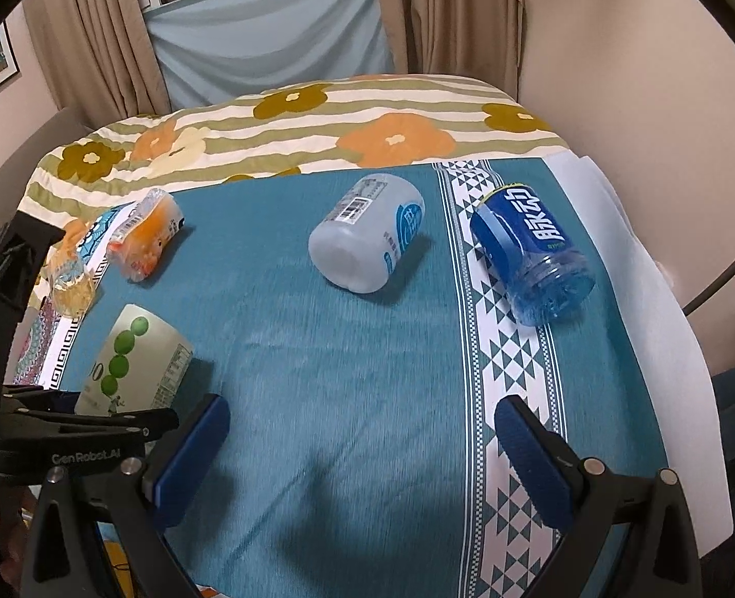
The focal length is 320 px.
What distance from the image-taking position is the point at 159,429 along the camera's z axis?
14.0 cm

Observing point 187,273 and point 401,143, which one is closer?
point 187,273

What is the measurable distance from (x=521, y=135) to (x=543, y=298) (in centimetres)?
69.8

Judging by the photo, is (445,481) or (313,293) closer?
(445,481)

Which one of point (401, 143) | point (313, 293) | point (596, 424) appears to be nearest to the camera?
point (596, 424)

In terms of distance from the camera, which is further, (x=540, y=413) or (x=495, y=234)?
(x=495, y=234)

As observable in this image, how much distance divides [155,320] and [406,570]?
8.27 inches

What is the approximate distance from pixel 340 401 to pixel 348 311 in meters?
0.066

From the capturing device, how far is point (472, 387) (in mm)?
188

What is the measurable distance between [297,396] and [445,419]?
0.310 ft

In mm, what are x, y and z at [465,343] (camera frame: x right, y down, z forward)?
(66, 30, 206)

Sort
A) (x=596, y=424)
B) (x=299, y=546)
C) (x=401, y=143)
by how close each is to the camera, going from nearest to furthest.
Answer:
(x=299, y=546) < (x=596, y=424) < (x=401, y=143)

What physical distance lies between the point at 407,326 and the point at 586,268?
128mm

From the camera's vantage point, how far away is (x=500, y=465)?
0.158 metres

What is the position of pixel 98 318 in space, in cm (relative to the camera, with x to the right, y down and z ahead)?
(-29.0, 1.9, 25.0)

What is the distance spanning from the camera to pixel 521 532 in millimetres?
131

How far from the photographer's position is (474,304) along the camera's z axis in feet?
0.726

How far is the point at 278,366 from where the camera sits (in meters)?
0.208

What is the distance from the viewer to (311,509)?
0.153m

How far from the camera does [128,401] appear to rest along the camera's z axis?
0.452 ft

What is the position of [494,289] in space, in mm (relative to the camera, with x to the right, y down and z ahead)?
(97, -8, 228)

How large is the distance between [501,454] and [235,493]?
16.7 centimetres

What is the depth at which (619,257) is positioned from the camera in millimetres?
191
